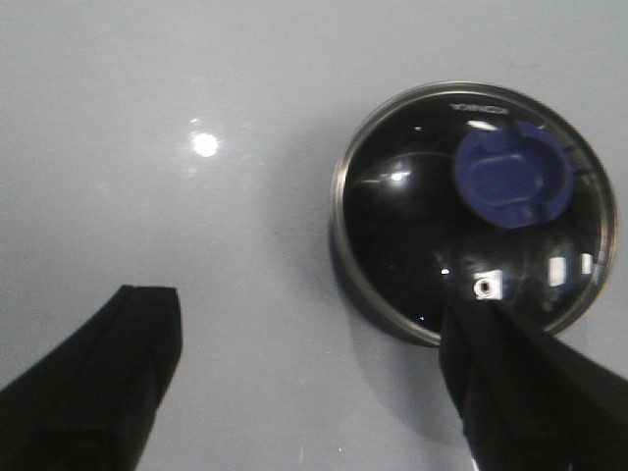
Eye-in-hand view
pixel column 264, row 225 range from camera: 38 centimeters.
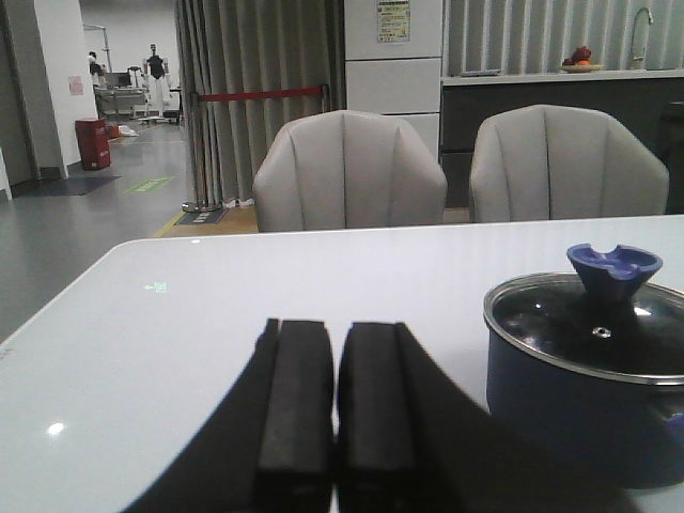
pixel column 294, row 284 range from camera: 70 centimeters.
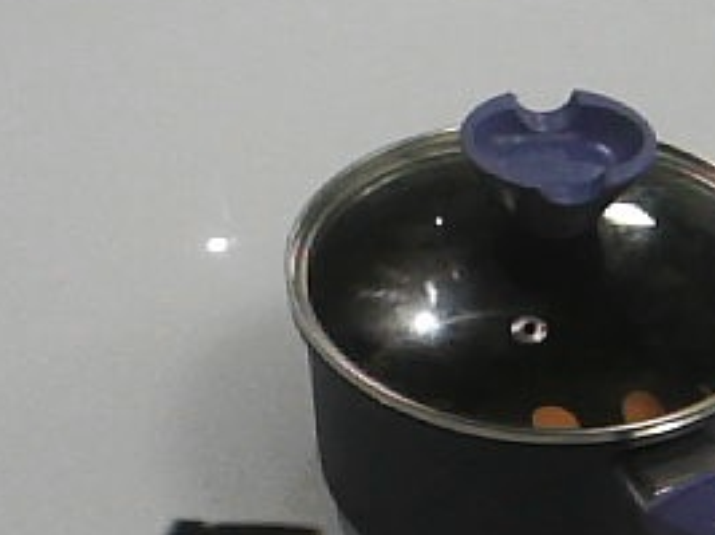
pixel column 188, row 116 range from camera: 69 centimeters.
